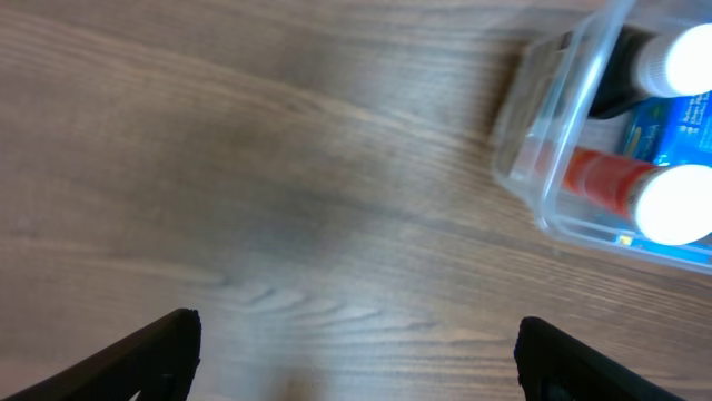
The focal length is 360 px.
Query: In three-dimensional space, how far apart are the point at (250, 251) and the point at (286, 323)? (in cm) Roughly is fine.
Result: Somewhere around 7cm.
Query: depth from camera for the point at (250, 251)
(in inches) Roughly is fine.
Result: I'd estimate 12in.
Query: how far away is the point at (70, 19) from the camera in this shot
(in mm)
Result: The point at (70, 19) sits about 245mm away.
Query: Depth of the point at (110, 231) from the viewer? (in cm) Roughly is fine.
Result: Roughly 29cm.
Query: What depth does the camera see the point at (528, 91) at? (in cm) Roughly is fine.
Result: It's roughly 25cm from the lens.
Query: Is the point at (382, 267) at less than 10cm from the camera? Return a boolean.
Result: False
